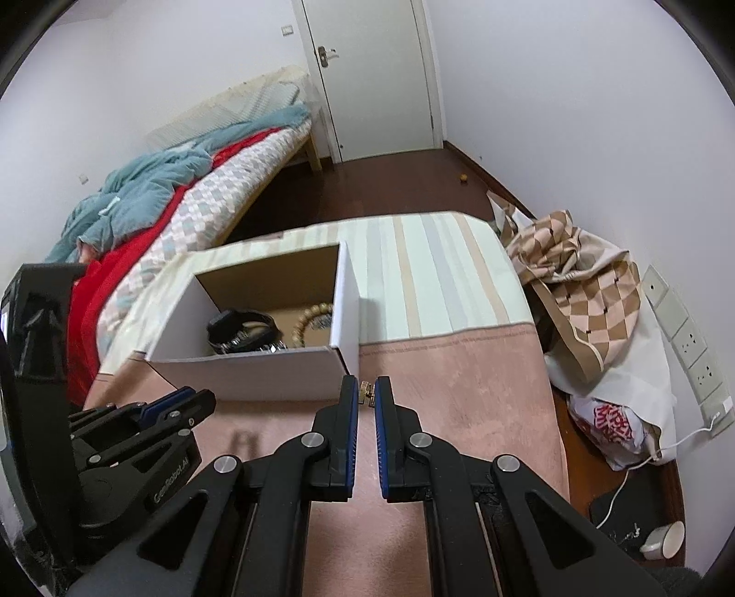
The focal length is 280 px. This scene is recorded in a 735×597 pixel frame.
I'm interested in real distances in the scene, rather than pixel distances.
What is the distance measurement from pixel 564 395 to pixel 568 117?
825mm

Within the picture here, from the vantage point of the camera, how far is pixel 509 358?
217 mm

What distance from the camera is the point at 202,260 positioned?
1.419ft

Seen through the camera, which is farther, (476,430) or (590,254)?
(590,254)

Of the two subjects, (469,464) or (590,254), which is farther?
(590,254)

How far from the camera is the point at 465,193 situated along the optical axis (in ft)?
4.556

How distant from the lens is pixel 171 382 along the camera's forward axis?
21.4 centimetres

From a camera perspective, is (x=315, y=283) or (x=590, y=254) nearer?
(x=315, y=283)

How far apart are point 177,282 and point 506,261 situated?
1.623 ft

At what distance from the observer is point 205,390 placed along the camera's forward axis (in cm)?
16.8

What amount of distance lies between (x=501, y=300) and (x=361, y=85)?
2185mm

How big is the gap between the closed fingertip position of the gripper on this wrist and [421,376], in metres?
0.105

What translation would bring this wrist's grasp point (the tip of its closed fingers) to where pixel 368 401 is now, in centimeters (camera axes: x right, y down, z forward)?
(0.1, 3.5, 8.8)

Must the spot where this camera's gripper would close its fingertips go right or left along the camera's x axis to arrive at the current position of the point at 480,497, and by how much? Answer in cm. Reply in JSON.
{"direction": "right", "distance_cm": 2.8}

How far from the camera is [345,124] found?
1874 mm

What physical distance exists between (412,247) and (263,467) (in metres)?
0.313

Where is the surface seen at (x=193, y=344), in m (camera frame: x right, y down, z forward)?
(-0.181, 0.034, 0.257)

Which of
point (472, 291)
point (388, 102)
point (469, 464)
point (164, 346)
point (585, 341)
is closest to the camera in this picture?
point (469, 464)

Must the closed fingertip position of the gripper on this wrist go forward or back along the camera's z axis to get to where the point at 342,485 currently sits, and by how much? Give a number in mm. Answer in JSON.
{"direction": "back", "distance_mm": 67}

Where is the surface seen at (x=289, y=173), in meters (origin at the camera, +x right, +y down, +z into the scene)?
(-0.645, -1.167, 2.134)

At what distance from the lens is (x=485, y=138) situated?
4.099 feet

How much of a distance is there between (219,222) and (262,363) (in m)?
0.607

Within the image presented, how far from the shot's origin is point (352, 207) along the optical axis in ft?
4.756

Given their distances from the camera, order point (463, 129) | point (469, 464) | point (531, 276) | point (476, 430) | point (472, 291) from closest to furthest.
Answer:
point (469, 464) → point (476, 430) → point (472, 291) → point (531, 276) → point (463, 129)

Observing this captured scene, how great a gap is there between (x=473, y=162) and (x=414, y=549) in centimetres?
189.8

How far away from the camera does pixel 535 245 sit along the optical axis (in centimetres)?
54.6

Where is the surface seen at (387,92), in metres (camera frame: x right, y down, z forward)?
(0.161, -1.672, 1.679)
